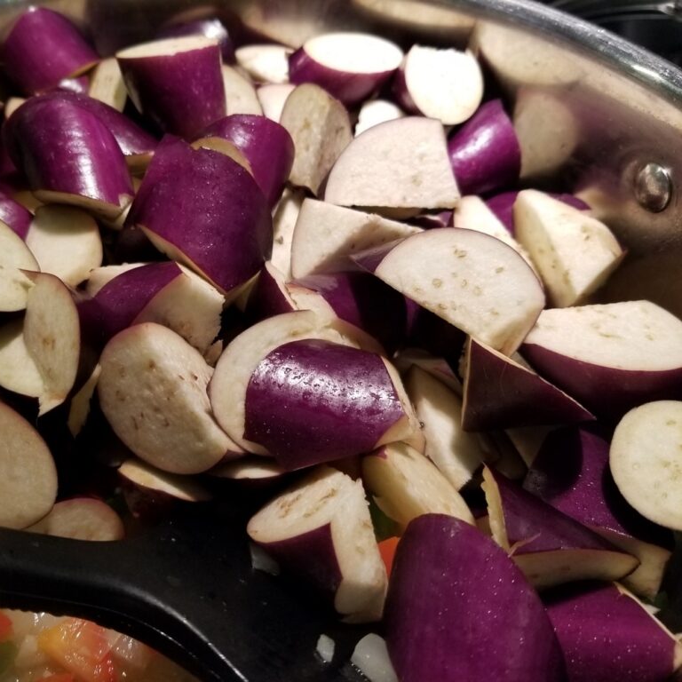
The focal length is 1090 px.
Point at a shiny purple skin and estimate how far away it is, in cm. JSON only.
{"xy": [204, 212], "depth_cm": 27.0}
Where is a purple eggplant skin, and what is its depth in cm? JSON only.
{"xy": [318, 403], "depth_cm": 25.0}
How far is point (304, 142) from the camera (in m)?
0.313
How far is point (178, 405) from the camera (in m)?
0.255
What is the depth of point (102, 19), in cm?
34.3
